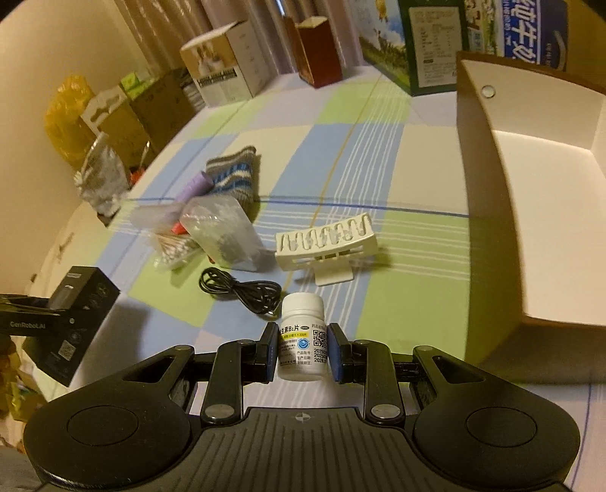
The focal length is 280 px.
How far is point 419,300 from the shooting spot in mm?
221

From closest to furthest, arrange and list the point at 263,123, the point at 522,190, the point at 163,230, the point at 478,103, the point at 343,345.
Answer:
the point at 343,345 < the point at 478,103 < the point at 522,190 < the point at 163,230 < the point at 263,123

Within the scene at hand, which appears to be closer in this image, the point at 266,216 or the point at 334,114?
the point at 266,216

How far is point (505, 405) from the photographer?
5.0cm

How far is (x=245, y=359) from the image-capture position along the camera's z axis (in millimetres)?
93

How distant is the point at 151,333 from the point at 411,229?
11.71 inches

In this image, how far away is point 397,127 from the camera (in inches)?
14.20

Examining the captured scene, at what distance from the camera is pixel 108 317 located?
0.31m

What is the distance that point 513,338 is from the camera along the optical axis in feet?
0.31

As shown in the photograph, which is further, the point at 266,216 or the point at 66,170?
the point at 66,170

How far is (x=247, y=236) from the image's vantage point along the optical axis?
25.8cm

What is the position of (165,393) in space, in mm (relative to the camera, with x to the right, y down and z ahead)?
(-34, 33, 60)

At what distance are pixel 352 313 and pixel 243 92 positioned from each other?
561 millimetres

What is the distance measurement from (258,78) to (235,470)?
2.340 feet

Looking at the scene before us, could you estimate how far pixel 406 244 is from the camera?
25.5 cm

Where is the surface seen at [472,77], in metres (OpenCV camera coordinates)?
(0.215, -0.233, 0.254)

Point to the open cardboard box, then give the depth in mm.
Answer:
(530, 189), 237 mm

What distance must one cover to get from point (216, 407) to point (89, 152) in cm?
125.3
